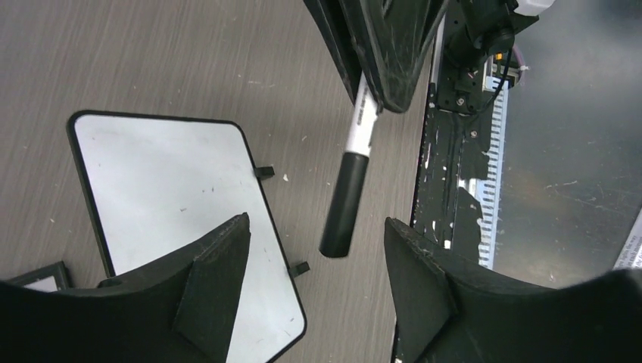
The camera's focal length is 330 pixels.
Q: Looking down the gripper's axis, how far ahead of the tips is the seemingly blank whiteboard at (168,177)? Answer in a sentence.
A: Ignoring sideways offset, the seemingly blank whiteboard at (168,177) is ahead of the fingertips along the gripper's axis by 141 mm.
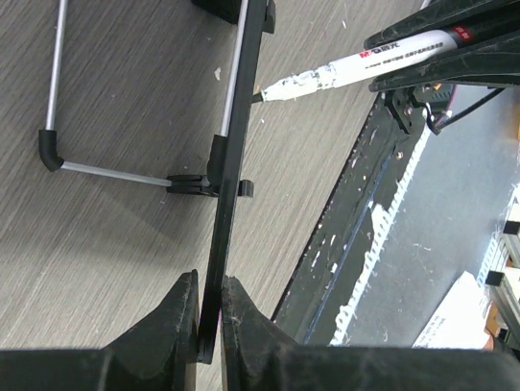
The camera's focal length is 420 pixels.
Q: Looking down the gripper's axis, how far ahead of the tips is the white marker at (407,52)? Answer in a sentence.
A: Ignoring sideways offset, the white marker at (407,52) is ahead of the fingertips along the gripper's axis by 72 mm.
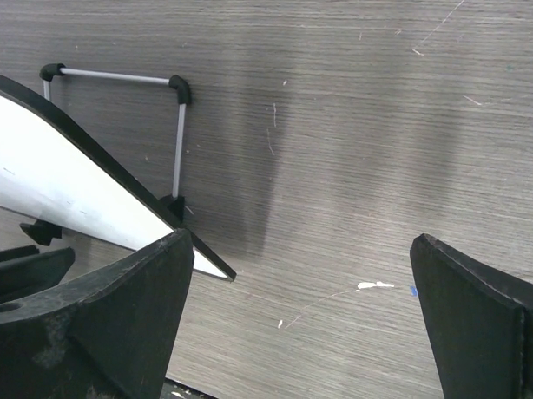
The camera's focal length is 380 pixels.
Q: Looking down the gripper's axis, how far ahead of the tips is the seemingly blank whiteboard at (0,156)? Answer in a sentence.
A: Ignoring sideways offset, the seemingly blank whiteboard at (0,156) is ahead of the fingertips along the gripper's axis by 58 mm.
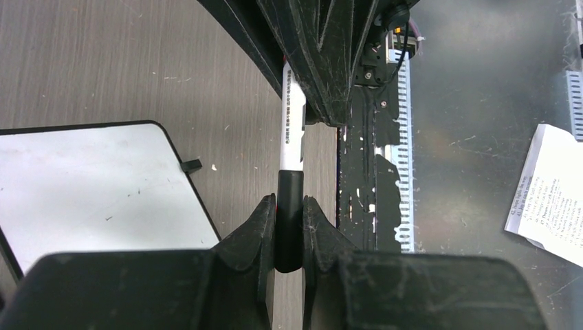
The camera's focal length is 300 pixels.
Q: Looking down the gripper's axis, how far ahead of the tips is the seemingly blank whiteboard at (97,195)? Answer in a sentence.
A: Ignoring sideways offset, the seemingly blank whiteboard at (97,195) is ahead of the fingertips along the gripper's axis by 91 mm.
